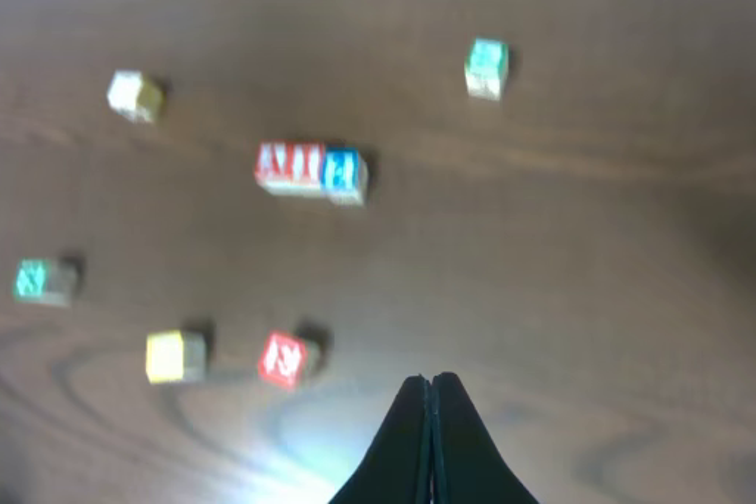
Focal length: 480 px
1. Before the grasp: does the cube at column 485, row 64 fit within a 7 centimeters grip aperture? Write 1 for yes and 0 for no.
1
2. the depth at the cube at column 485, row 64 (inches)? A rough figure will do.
15 inches
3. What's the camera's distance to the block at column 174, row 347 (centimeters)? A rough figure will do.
37 centimeters
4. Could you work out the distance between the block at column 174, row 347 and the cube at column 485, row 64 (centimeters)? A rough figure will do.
33 centimeters
